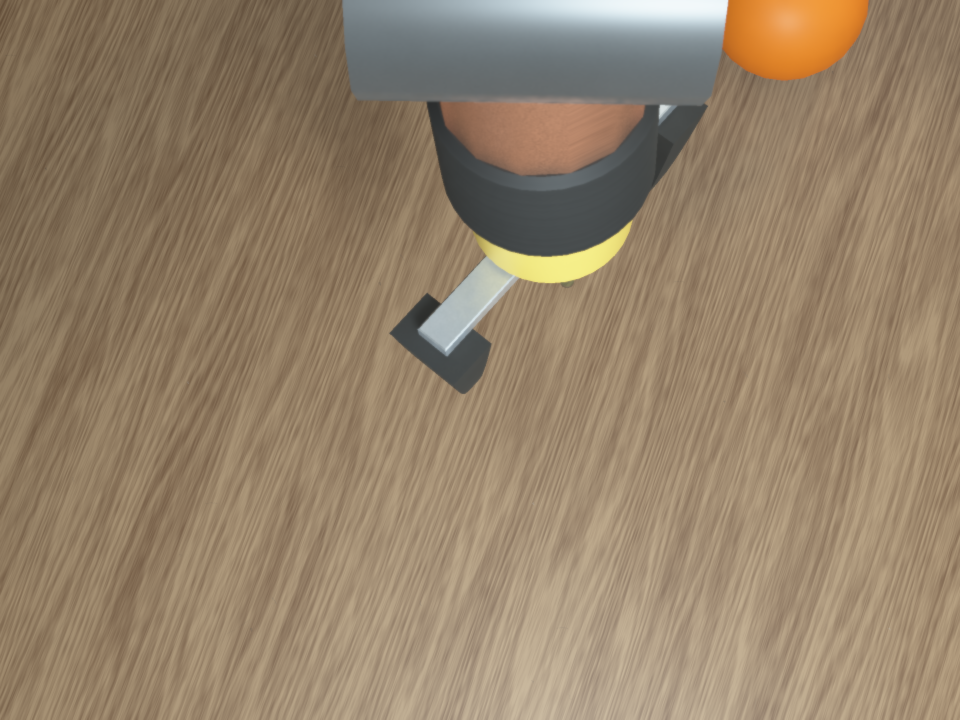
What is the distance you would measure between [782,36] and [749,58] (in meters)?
0.022

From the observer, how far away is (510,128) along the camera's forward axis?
16.83 inches

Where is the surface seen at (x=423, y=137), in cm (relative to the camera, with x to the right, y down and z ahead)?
(-2.8, -11.0, 76.8)

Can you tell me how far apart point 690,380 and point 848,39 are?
6.91 inches

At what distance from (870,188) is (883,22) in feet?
0.284

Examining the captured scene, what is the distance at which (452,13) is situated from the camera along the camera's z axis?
367mm

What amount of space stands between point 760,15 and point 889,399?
0.191m

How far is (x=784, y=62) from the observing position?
72.6 cm

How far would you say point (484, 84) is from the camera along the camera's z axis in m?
0.386

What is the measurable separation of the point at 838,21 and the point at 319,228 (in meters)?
0.264

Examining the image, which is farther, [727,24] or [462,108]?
[727,24]

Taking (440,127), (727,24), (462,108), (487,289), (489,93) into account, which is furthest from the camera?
(727,24)

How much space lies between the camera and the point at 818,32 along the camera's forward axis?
28.10 inches

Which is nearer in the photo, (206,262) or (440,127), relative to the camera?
(440,127)

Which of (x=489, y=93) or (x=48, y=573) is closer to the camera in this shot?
(x=489, y=93)

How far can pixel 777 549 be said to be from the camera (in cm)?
73.1

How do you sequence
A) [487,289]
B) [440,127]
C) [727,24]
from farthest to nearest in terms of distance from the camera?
[727,24] > [487,289] > [440,127]

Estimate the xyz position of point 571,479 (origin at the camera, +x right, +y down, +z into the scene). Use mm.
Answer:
(43, 57, 737)

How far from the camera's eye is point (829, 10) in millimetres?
710

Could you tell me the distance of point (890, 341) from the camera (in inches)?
29.46

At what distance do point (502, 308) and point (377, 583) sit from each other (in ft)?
0.473

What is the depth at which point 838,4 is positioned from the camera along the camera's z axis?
71.1 cm

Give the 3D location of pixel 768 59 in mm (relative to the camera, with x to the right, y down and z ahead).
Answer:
(135, -140, 726)
